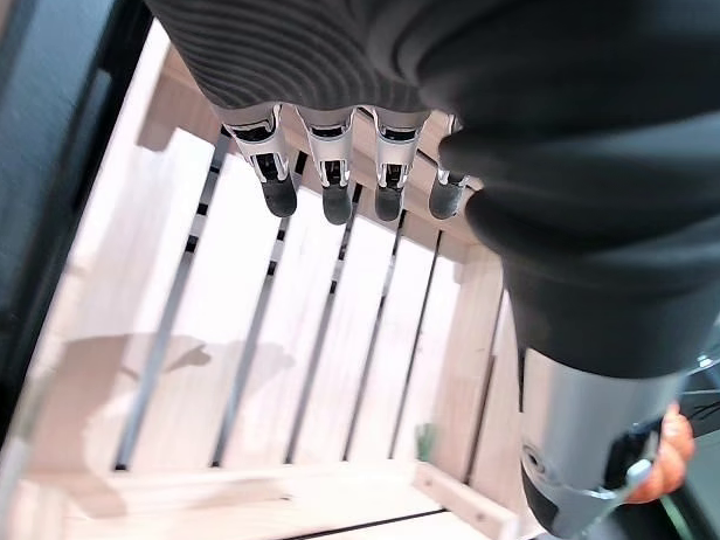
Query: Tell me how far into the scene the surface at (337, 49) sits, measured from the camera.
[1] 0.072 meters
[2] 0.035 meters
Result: 1
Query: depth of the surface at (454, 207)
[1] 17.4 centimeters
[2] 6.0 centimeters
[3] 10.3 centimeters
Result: 1
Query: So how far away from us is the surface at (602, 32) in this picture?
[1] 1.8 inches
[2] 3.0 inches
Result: 1
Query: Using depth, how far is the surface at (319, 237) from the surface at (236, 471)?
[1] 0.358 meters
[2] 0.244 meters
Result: 2
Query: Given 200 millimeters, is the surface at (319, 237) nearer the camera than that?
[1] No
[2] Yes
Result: 1
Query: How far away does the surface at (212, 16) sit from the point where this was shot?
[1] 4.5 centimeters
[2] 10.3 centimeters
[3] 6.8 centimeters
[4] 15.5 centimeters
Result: 3
